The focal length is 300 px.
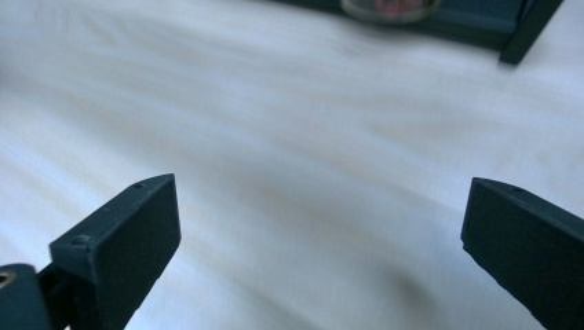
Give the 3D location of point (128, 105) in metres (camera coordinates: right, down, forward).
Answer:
(-0.102, -0.037, 0.186)

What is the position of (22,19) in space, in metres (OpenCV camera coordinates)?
(-0.236, -0.127, 0.262)

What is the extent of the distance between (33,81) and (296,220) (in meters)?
0.218

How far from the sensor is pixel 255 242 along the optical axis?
129 millimetres

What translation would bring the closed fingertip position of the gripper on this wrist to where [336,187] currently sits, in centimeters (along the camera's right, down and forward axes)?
(1.2, 0.4, 2.7)

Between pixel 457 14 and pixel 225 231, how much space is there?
0.178 metres

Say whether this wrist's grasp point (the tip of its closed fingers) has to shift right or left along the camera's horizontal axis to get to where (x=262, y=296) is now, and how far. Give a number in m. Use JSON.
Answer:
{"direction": "left", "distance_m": 0.020}

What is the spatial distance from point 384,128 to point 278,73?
0.248 feet

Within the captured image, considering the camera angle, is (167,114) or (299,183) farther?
(167,114)

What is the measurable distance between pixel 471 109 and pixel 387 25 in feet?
0.280

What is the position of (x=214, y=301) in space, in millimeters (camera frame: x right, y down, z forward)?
(-30, 54, 117)

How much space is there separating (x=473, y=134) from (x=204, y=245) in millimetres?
139

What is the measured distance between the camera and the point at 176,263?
0.127 metres

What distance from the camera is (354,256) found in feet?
0.398

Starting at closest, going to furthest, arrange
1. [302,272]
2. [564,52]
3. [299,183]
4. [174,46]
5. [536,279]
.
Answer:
1. [536,279]
2. [302,272]
3. [299,183]
4. [564,52]
5. [174,46]

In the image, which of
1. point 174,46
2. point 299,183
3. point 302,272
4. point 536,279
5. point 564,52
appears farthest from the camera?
point 174,46

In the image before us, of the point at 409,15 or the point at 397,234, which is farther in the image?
the point at 409,15

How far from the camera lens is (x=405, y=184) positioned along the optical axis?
0.136 metres

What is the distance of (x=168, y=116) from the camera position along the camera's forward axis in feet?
0.580

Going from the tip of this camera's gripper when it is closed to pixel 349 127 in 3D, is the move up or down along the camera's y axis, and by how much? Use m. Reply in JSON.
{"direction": "up", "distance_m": 0.026}

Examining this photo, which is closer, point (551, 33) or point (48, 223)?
point (48, 223)

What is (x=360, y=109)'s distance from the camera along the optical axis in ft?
0.538

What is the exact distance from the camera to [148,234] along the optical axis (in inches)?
2.89

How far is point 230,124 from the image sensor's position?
16.8 centimetres

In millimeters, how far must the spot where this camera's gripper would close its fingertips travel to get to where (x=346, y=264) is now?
37

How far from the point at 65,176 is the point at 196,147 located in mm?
72

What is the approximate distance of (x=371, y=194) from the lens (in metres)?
0.135
